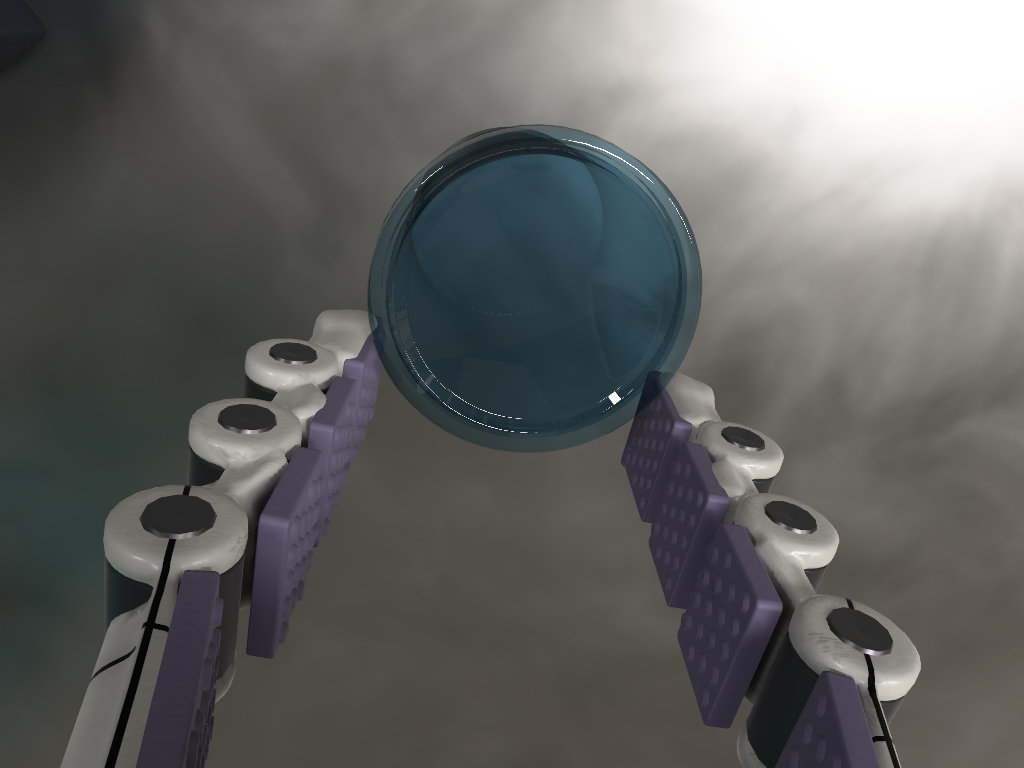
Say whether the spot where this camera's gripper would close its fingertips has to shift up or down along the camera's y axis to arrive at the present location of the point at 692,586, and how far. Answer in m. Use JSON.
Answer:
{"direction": "down", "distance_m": 0.023}

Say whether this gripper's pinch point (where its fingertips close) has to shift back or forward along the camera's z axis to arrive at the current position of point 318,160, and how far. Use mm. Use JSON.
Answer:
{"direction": "forward", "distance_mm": 80}

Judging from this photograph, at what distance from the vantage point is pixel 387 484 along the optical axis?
274mm

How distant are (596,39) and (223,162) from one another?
0.362 ft

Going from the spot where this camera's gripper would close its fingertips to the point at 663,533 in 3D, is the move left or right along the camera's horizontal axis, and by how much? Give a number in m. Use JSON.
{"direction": "right", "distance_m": 0.026}

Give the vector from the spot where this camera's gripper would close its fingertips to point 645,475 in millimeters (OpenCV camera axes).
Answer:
(26, 8, 5)

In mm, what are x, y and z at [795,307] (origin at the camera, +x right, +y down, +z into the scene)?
(88, -24, 248)

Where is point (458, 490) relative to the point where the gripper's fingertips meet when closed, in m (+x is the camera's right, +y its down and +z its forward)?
(-0.018, 0.027, 0.126)

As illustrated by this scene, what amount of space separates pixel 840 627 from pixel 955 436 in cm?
20.4

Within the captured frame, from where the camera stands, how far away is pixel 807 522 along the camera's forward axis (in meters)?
0.117

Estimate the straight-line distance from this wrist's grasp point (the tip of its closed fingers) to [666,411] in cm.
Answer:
2.9

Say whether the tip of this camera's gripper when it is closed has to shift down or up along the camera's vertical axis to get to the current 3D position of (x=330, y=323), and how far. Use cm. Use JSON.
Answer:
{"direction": "up", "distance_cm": 2.1}

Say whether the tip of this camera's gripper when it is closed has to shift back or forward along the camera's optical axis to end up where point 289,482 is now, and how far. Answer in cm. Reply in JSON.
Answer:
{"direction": "back", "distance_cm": 4.8}

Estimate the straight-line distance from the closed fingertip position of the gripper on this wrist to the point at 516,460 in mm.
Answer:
122

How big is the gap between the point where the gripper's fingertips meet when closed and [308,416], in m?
0.043

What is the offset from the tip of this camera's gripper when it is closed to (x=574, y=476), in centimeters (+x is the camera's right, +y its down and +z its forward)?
(2.2, 2.2, 12.4)

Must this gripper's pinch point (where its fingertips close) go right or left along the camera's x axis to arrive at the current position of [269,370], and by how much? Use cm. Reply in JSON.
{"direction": "left", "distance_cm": 3.8}

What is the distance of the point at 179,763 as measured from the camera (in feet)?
0.208

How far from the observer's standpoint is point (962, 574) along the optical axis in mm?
291

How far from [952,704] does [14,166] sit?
0.381 meters
